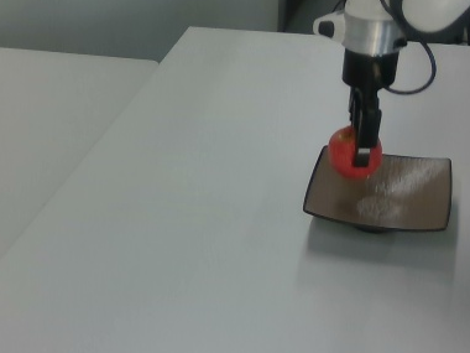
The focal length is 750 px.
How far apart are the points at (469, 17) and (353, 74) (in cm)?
20.9
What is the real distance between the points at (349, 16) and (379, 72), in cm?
9.0
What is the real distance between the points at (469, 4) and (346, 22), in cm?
19.8
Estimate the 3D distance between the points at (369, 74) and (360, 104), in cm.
5.0
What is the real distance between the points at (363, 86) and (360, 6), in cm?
11.4
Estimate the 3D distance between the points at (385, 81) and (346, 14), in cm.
11.0
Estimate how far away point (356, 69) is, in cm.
107.1
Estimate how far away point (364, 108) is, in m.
1.091
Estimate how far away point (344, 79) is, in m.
1.100
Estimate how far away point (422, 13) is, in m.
0.896
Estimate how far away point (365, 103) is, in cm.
108.7
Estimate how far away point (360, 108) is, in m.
1.102
